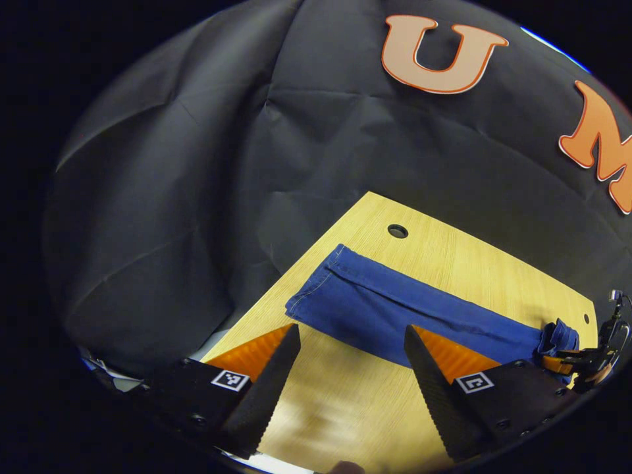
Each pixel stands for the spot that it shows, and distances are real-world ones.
[request] how far apart the spot at (430, 128) and the spot at (421, 97)
[reply] 8.7 centimetres
[request] the depth at the spot at (320, 144)?
[reply] 51.5 centimetres
[request] How much farther from the viewer is the spot at (364, 203) than the spot at (384, 330)?
[reply] 27.5 centimetres
[request] Estimate the camera's range to the spot at (421, 97).
[reply] 31.3 centimetres
[request] What's the as-the-crow-flies distance from the spot at (277, 149) to the spot at (289, 307)?
[reply] 46.8 centimetres
[request] camera to the spot at (430, 128) distance pls
[reply] 35.9 centimetres
